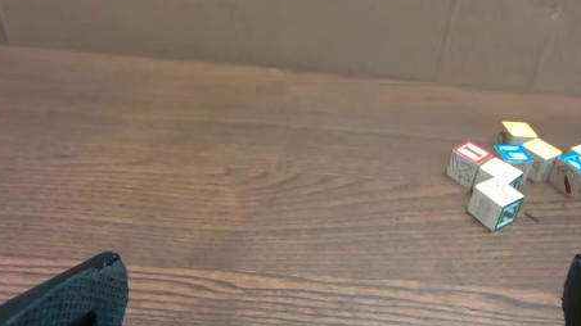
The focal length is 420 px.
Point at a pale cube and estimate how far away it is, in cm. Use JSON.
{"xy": [471, 155], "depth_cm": 40.4}
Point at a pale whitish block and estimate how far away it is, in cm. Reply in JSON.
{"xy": [496, 200], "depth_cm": 34.9}
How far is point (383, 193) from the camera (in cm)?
39.0
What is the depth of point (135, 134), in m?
0.434
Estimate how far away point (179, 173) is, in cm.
38.6
